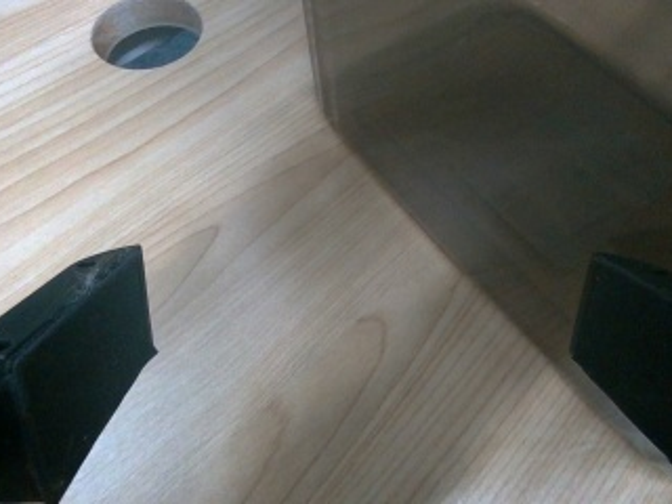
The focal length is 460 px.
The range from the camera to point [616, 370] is 3.3 in.
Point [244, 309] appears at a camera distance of 5.9 in.
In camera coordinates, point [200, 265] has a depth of 6.1 in.
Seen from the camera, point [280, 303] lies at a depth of 6.0 in.
